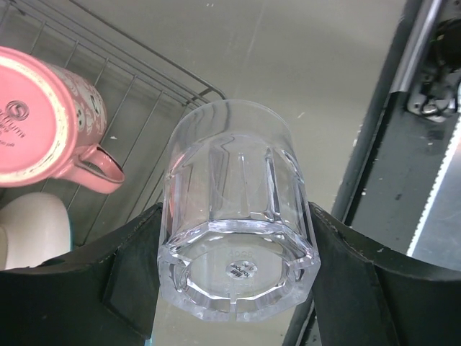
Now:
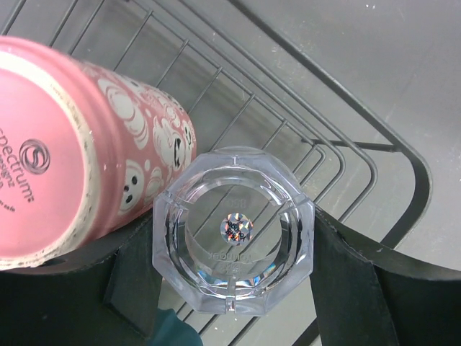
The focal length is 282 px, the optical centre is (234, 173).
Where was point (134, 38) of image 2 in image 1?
[35, 42]
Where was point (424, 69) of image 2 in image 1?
[251, 44]
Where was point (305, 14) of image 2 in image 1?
[161, 14]
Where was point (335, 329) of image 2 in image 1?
on the gripper
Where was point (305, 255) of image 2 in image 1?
moved
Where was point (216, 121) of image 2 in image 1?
[112, 97]
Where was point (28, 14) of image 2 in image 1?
out of view
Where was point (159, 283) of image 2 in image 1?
on the gripper
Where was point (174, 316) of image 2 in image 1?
hidden
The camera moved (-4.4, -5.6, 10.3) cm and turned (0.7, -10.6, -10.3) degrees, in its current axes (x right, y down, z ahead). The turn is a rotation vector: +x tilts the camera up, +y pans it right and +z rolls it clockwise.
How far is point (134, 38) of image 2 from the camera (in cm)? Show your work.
Same point in image 1: (35, 42)
Lens distortion: small
Without the rotation = (35, 42) rotated by (-0.7, 10.6, 10.3) degrees = (128, 33)
Disparity in x = 128 - 134 = -6 px, too small to triangulate
Depth ≈ 21.2 cm
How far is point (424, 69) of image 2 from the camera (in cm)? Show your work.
Same point in image 1: (251, 44)
Lens distortion: small
Without the rotation = (251, 44) rotated by (-0.7, 10.6, 10.3) degrees = (328, 54)
Disparity in x = 328 - 424 = -96 px
Pixels from centre = 328 - 234 = 94 px
Depth = (focal length * move right - pixels from centre * move ahead) / disparity = (282 * (-4.4) - 94 * 10.3) / (-96) = (-1240.8 - 968.2) / (-96) = -2209 / (-96) = 23.0 cm
